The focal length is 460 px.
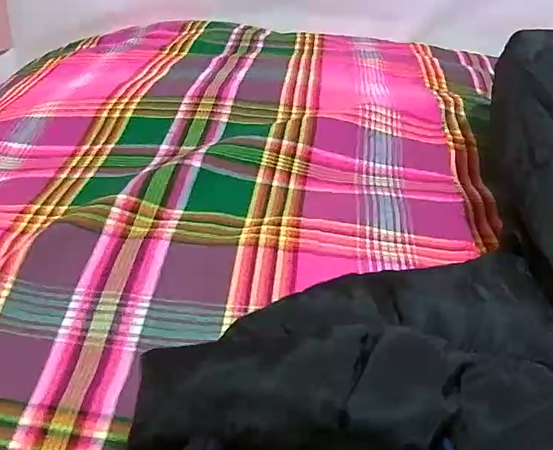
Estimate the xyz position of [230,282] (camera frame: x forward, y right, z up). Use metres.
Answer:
(0.216, -0.022, -0.027)

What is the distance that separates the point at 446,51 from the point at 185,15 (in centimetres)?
33.7

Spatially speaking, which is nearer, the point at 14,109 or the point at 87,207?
the point at 87,207

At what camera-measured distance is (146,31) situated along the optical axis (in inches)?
21.43

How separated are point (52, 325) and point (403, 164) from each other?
0.24 metres

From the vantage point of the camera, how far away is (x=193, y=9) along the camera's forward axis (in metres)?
0.57

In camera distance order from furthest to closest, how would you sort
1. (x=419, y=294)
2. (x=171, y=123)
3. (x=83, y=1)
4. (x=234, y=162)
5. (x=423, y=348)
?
(x=83, y=1)
(x=171, y=123)
(x=234, y=162)
(x=419, y=294)
(x=423, y=348)

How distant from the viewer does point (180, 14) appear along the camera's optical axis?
57.3cm

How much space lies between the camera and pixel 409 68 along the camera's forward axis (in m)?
0.46

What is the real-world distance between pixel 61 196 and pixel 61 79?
0.707 ft

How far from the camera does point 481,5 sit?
508mm

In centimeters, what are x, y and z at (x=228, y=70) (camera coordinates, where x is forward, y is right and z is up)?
(41.5, -4.7, 14.6)

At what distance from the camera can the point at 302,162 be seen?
11.78 inches

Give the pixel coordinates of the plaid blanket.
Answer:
(46, 259)

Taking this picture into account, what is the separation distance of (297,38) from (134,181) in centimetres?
32.7

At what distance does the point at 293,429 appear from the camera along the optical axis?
0.356 feet

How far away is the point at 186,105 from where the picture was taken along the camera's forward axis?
354mm

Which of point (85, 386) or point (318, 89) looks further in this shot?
point (318, 89)
